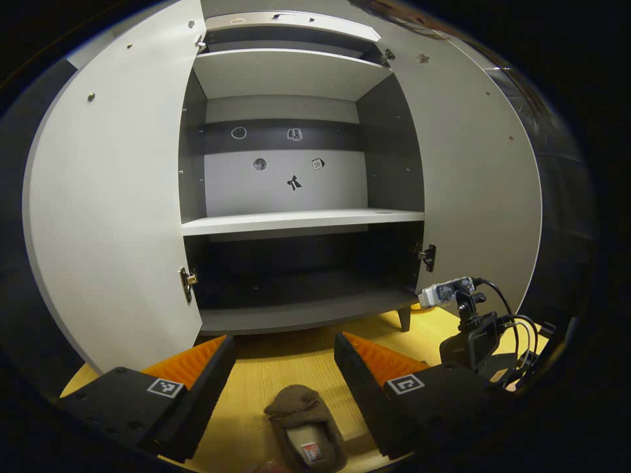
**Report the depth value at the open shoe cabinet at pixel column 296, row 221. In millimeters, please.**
Around 323 mm

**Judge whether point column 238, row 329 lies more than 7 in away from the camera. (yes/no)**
Yes

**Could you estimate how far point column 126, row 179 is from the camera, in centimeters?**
Around 13.1 cm

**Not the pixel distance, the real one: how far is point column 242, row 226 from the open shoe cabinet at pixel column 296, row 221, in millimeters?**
Around 83 mm

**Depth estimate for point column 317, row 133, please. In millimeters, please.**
Around 582 mm

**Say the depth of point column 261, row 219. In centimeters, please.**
Around 34.2 cm

